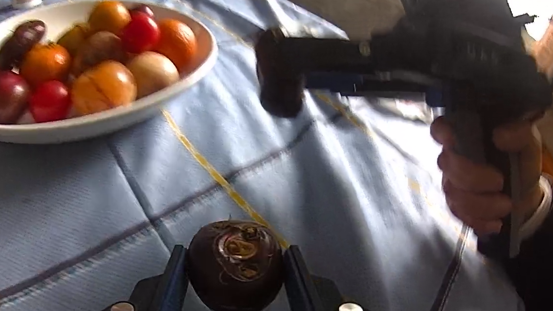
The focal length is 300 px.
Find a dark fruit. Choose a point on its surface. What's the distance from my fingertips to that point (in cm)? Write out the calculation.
Where the fingertips would meet: at (234, 258), depth ≈ 13.1 cm
Dark fruit: at (235, 260), depth ≈ 10.7 cm
Forward = object depth − fingertip depth = 10.7 − 13.1 = -2.4 cm
Right of the fingertips ≈ 0.0 cm
Down from the fingertips ≈ -0.6 cm
Total distance = √(forward² + right² + down²) = √((-2.4)² + 0.0² + (-0.6)²) = 2.5 cm
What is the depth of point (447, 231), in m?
0.20
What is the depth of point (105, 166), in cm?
18.2
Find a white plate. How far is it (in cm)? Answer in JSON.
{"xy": [58, 17], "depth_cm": 27.4}
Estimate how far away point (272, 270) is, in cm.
10.9
